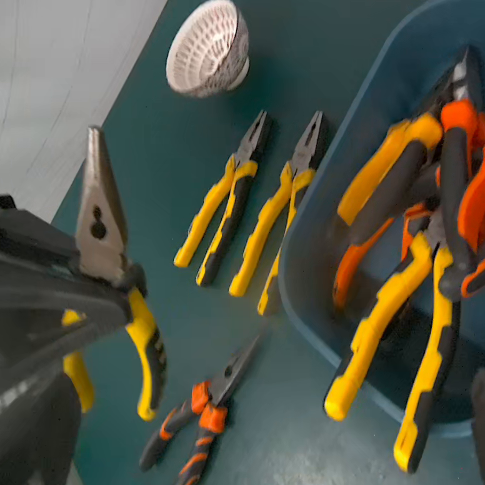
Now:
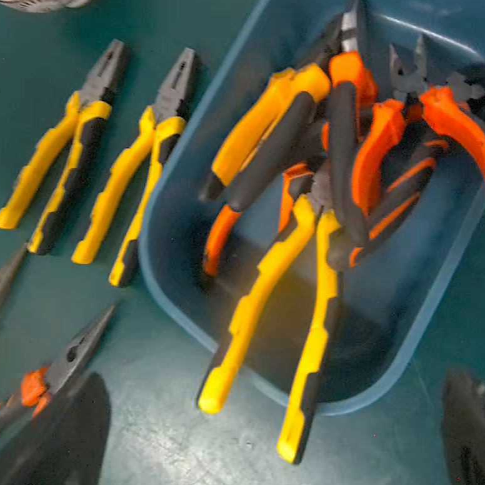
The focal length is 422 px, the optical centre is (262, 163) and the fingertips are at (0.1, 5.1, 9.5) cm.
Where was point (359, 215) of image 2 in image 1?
[465, 247]
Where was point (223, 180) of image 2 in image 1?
[346, 220]
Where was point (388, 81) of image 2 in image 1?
out of view
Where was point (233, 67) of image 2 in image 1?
[351, 123]
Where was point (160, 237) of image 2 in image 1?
[297, 272]
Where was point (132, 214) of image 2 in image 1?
[274, 253]
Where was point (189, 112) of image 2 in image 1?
[317, 165]
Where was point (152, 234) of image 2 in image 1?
[289, 270]
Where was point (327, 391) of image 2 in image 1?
[442, 415]
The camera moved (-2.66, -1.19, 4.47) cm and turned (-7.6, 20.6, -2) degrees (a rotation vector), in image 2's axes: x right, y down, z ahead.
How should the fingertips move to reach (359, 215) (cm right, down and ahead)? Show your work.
Same point in image 1: (465, 247)
Lens distortion: small
With the camera's turn undone = (465, 247) rotated by (7.6, -20.6, 2) degrees = (296, 188)
Disparity in x = 296 - 359 = -63 px
Pixels from centre = 296 - 262 = 34 px
Depth = (focal length · move right - pixels from centre · move ahead) / disparity = (422 · (-2.66) - 34 · 4.47) / (-63) = (-1122.52 - 151.98) / (-63) = -1274.5 / (-63) = 20.2 cm
Right of the camera ≈ 4.6 cm
Down from the camera ≈ 2.3 cm
Offset = (right, down, depth) - fingertips = (4.6, 2.3, 20.2) - (0.1, 5.1, 9.5) = (4.5, -2.8, 10.7) cm
Between the fingers? no
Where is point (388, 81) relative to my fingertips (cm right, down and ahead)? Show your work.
Same point in image 1: out of view, so can't triangulate
Depth ≈ 29.3 cm
Right of the camera ≈ 8.7 cm
Down from the camera ≈ -5.3 cm
Offset = (right, down, depth) - fingertips = (8.7, -5.3, 29.3) - (0.1, 5.1, 9.5) = (8.6, -10.4, 19.8) cm
Between the fingers? no
